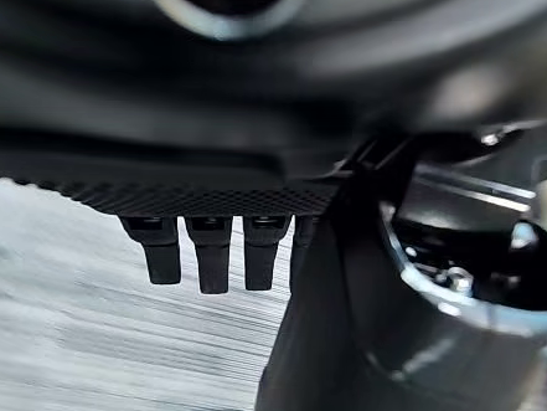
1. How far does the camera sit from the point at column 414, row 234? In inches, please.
3 in.
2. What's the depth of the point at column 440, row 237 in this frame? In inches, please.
It's about 3 in away.
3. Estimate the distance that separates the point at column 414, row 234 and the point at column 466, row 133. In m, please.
Just about 0.02 m.
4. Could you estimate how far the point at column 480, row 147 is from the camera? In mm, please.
Roughly 65 mm.
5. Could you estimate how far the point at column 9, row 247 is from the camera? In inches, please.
Estimated at 20 in.
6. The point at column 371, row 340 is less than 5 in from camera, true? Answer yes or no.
yes
